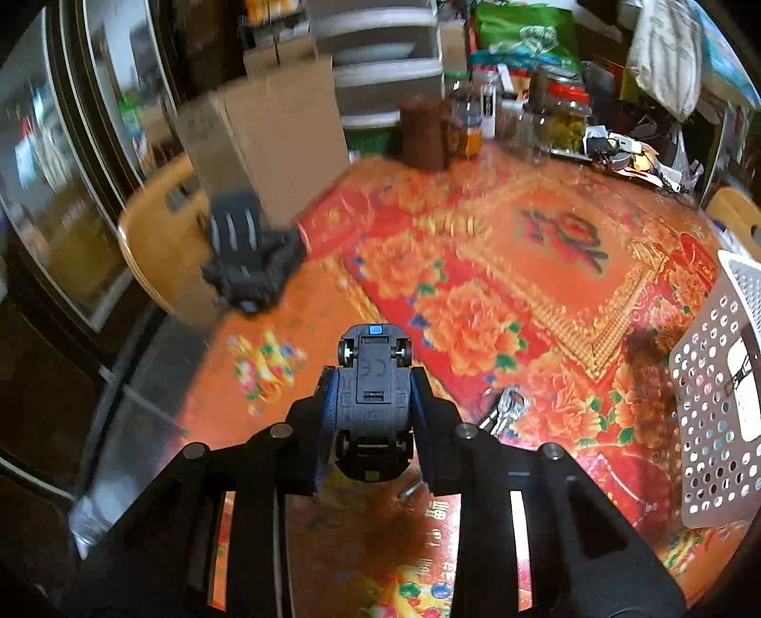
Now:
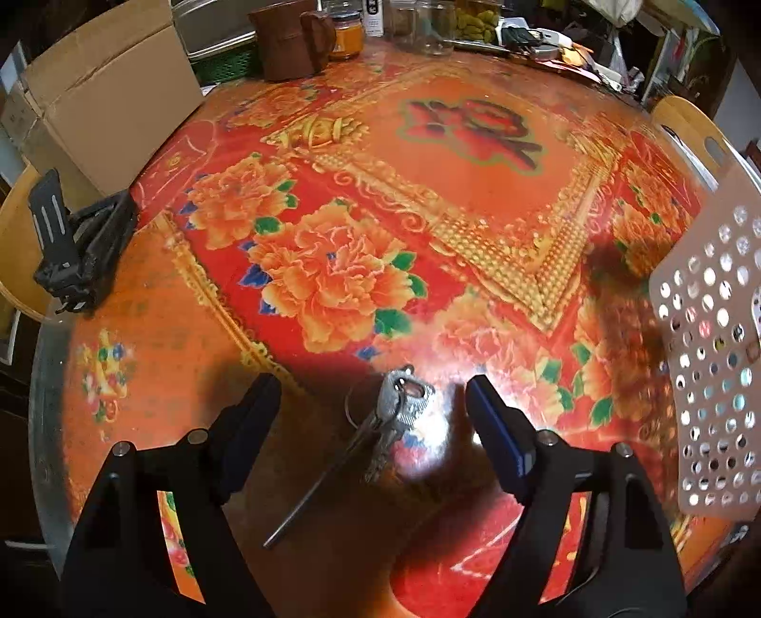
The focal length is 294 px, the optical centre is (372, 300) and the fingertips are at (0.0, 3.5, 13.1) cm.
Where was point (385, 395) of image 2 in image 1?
[504, 399]
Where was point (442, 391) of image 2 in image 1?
[531, 405]
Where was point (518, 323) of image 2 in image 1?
[578, 373]
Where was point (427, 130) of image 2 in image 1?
[532, 237]
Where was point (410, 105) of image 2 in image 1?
[520, 214]
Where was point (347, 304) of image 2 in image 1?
[481, 348]
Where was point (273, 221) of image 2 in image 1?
[430, 288]
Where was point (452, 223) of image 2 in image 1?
[545, 307]
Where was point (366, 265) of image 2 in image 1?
[493, 327]
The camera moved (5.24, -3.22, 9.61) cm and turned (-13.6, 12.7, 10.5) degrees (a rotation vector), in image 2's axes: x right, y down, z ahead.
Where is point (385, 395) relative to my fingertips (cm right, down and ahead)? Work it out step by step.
Match in image 1: (504, 399)
Lens distortion: too large to triangulate
Estimated depth ≈ 12.2 cm
Right of the camera ≈ 0.5 cm
Down from the camera ≈ 4.1 cm
Offset = (right, down, depth) - fingertips = (0.5, 4.1, 12.2) - (0.0, 3.5, 13.1) = (0.5, 0.6, -0.9) cm
If I closed now, would that point be between the fingertips? yes
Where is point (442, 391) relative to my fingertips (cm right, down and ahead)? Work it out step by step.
Match in image 1: (531, 405)
Lens distortion: too large to triangulate
Estimated depth ≈ 13.8 cm
Right of the camera ≈ 3.4 cm
Down from the camera ≈ 4.5 cm
Offset = (right, down, depth) - fingertips = (3.4, 4.5, 13.8) - (0.0, 3.5, 13.1) = (3.4, 1.0, 0.7) cm
If I closed now, would that point be between the fingertips? maybe
